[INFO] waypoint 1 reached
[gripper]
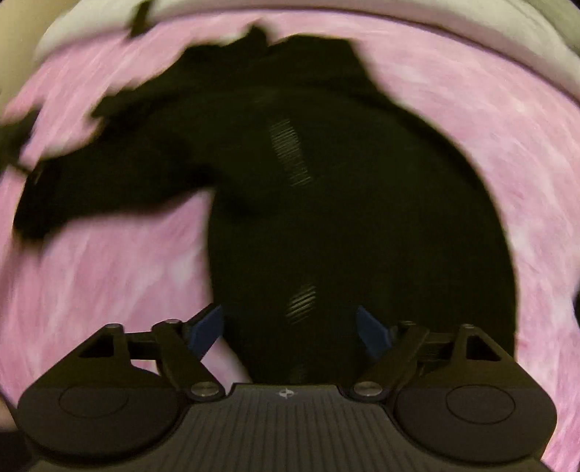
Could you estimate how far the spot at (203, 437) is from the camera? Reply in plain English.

Around 4.0 cm.

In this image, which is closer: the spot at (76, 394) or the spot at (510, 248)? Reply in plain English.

The spot at (76, 394) is closer.

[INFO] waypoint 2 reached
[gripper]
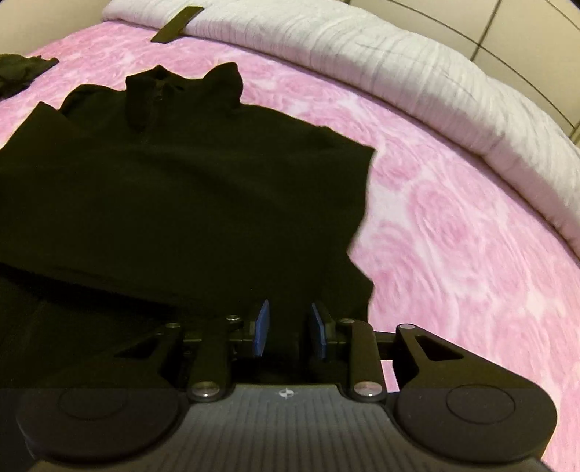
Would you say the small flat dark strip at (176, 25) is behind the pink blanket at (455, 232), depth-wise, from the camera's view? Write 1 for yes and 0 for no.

1

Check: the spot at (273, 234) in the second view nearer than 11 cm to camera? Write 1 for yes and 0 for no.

0

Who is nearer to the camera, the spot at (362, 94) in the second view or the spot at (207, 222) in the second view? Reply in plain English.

Pretty sure it's the spot at (207, 222) in the second view.

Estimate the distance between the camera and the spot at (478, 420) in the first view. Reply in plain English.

It's about 3.8 cm away.

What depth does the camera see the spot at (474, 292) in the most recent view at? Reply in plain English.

I'd say 23.8 cm.

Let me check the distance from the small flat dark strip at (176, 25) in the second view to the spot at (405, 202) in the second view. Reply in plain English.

Roughly 72.8 cm in a straight line.

